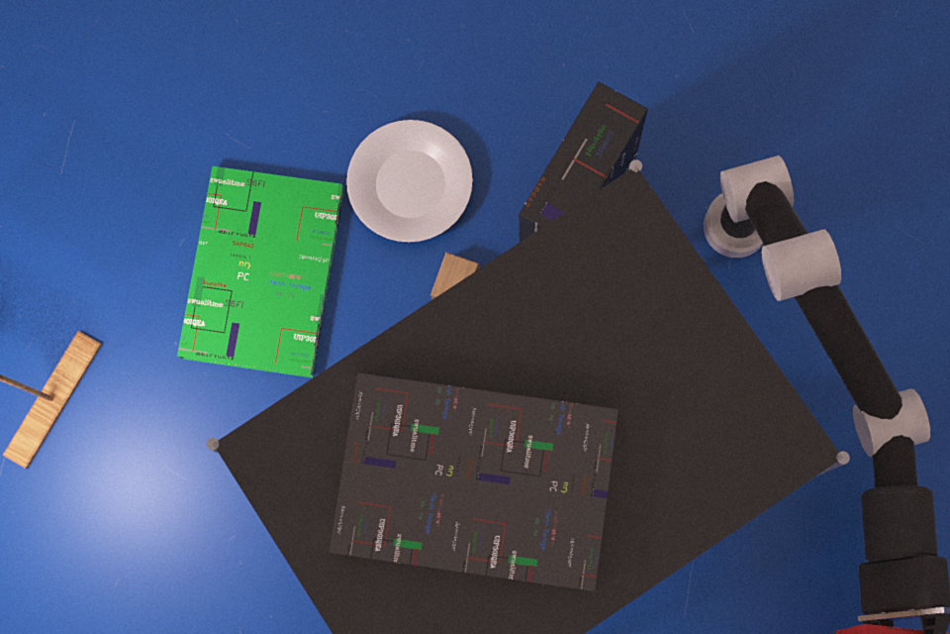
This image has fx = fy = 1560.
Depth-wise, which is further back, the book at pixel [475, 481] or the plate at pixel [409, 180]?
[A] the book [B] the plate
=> B
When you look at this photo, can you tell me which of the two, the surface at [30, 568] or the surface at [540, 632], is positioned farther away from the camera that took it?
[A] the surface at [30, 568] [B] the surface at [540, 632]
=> A
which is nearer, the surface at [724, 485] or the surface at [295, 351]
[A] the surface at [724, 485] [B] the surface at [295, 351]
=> A
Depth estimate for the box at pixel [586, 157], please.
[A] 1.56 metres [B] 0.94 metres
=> A
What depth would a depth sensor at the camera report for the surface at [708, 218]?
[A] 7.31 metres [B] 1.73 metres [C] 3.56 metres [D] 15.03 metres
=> B
